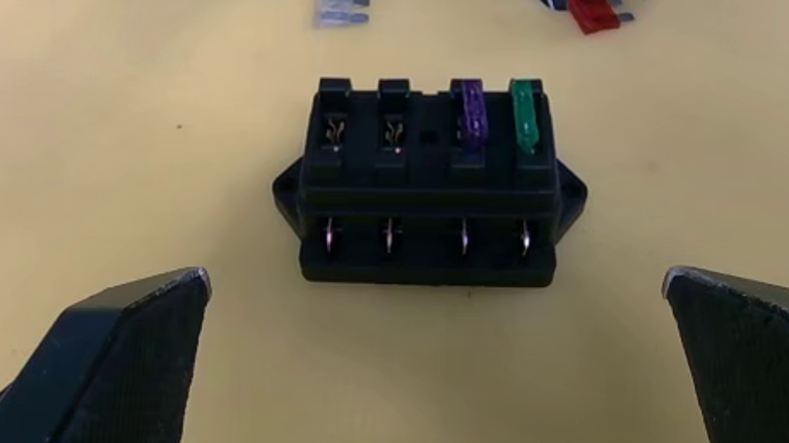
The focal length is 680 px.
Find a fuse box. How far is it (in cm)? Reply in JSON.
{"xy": [427, 183], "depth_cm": 16.0}
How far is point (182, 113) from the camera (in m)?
0.209
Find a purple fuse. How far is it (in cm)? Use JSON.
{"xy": [473, 112], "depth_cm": 16.0}
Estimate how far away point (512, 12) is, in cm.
23.8
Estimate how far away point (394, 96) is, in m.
0.171
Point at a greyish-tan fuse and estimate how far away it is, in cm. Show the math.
Pixel: (338, 5)
Edge pixels: (315, 8), (368, 8)
Span in the image = 368 − 315 = 53 px
Actual span ≈ 1.9 cm
Depth = focal length × actual span ÷ span in the image = 680 × 1.9 ÷ 53 = 24.4 cm
